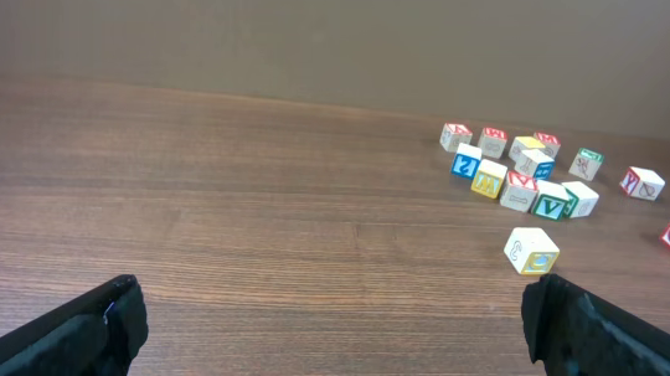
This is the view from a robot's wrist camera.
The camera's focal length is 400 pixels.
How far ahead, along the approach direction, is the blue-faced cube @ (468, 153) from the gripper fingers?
371 mm along the approach axis.
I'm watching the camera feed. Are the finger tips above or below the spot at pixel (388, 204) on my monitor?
The finger tips appear below the spot at pixel (388, 204) in the image.
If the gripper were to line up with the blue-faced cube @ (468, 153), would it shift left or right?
Right!
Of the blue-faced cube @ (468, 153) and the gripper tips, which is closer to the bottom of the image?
The gripper tips are nearer the bottom of the image than the blue-faced cube @ (468, 153).
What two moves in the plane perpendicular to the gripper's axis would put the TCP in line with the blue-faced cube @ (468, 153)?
The gripper should go 155 mm to the right and 144 mm down.
